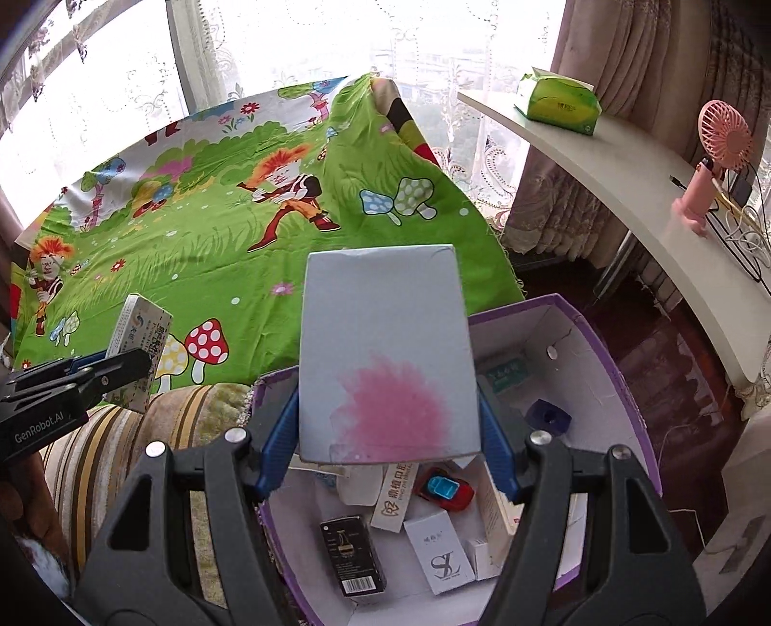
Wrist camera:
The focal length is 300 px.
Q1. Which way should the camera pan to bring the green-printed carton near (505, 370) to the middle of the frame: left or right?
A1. right

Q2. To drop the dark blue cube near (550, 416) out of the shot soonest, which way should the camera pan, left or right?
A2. left

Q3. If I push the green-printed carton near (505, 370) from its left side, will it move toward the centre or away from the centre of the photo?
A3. away from the centre

